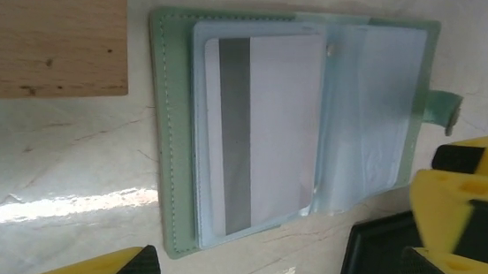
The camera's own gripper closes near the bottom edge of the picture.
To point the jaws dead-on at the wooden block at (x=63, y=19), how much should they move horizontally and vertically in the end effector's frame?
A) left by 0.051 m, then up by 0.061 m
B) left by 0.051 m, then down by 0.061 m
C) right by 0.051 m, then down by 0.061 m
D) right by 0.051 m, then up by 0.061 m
A

